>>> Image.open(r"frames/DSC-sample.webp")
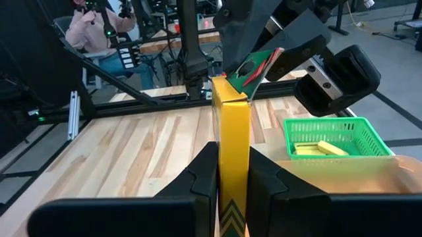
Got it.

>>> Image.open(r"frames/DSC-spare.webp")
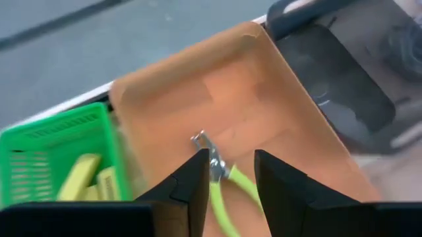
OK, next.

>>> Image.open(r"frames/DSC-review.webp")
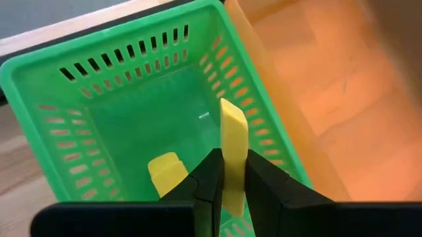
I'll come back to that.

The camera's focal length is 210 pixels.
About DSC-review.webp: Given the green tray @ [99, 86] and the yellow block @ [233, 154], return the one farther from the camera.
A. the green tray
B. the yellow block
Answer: A
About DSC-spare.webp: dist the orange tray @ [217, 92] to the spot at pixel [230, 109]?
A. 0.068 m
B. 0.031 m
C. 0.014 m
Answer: B
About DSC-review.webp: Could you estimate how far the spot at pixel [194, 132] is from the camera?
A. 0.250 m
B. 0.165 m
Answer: B
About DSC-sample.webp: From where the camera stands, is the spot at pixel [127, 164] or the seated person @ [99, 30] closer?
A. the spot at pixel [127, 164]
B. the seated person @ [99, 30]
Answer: A
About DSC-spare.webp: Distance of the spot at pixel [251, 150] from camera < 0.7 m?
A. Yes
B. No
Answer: A
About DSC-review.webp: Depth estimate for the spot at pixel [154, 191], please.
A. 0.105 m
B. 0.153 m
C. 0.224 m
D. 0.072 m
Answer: B
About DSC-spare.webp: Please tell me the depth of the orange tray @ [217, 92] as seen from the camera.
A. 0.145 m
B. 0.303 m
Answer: B
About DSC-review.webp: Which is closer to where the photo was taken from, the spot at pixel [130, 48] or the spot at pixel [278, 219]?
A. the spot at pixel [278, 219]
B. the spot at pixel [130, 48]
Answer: A
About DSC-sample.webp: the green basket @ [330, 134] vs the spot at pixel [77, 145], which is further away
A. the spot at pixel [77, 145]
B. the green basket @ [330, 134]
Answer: A
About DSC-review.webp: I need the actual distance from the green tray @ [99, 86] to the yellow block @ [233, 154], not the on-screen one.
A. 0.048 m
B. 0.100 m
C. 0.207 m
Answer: B
